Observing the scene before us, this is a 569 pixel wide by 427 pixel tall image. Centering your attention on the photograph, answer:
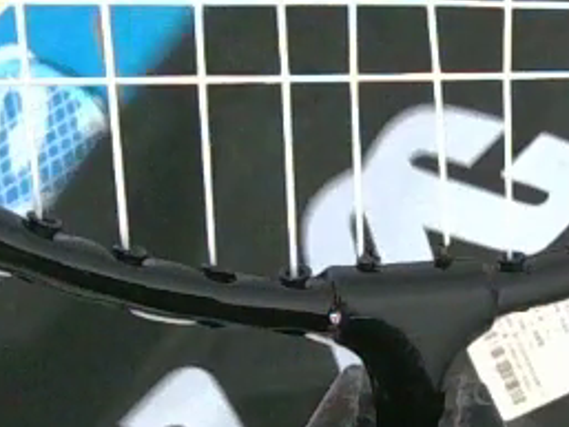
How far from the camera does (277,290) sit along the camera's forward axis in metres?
0.12

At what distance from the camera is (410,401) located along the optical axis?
0.12 meters

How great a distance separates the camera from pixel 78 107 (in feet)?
1.67

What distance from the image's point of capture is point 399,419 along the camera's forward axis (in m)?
0.12
